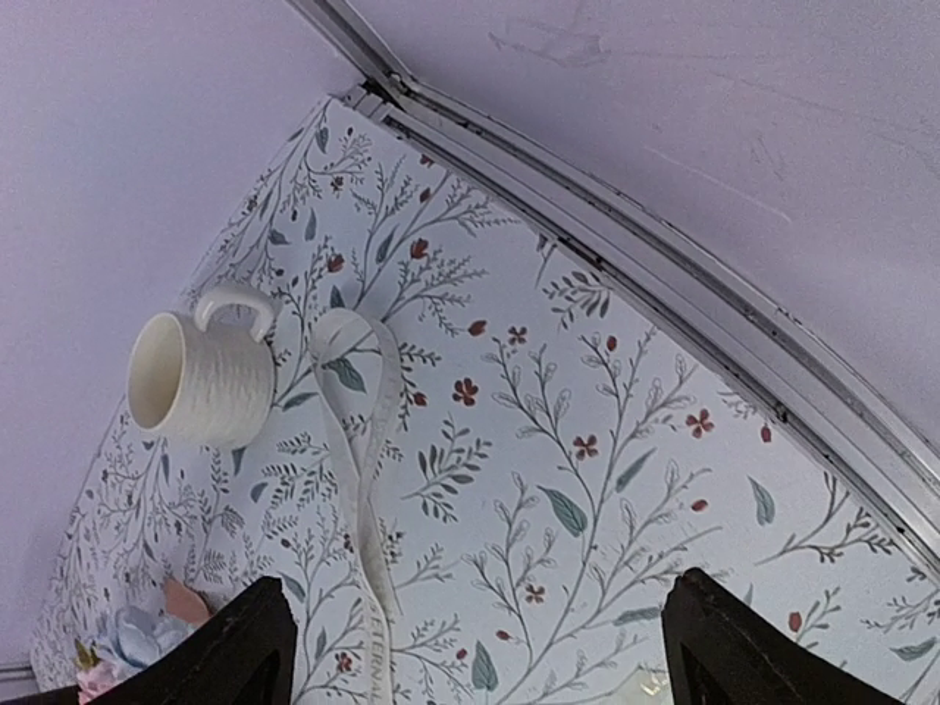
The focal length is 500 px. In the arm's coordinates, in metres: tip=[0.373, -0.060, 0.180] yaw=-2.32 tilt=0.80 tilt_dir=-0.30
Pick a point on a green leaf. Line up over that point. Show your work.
Green leaf: at (573, 517)
Going straight down, the gripper lands at: (613, 524)
Offset right in the picture ≈ -0.022 m
Offset up in the picture ≈ 0.004 m
Picture right, in the arm's axes = (cos(yaw), sin(yaw)) = (cos(-2.32), sin(-2.32)) = (-0.681, -0.732)
Picture up, in the arm's axes = (-sin(yaw), cos(yaw)) = (0.732, -0.681)
Move = offset right × picture right + offset up × picture up = -0.022 × (-0.681, -0.732) + 0.004 × (0.732, -0.681) = (0.018, 0.013) m
Target = tip + move = (0.373, -0.060) + (0.018, 0.013) = (0.391, -0.047) m
Distance to move = √(0.018² + 0.013²) = 0.022 m
Lined up before moving (within 0.02 m)? 0.022 ≥ 0.02, so no
